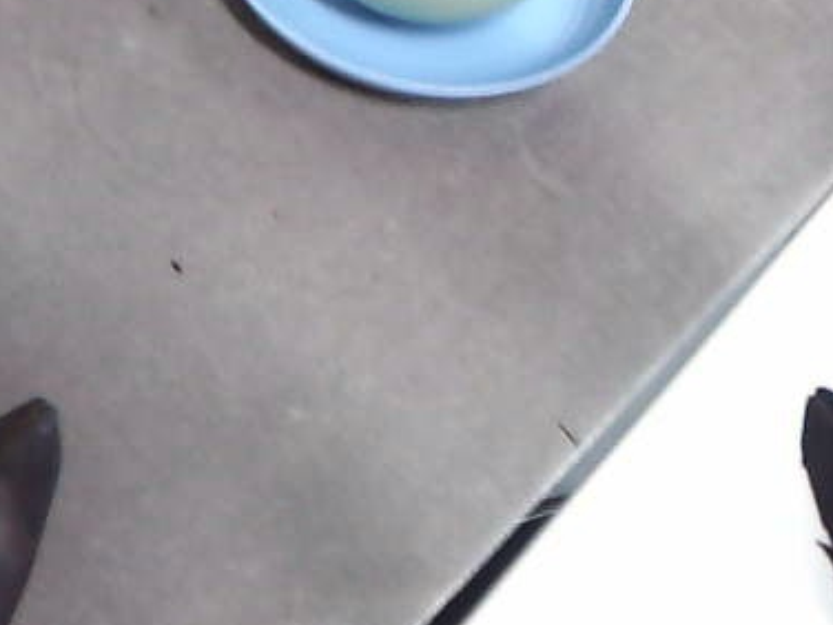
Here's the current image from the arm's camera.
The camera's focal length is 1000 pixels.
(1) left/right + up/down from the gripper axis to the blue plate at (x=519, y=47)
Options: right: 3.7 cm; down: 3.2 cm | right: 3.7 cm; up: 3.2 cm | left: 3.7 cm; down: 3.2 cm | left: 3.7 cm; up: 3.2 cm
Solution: right: 3.7 cm; down: 3.2 cm
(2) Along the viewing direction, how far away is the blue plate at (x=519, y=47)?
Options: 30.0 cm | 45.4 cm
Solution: 45.4 cm
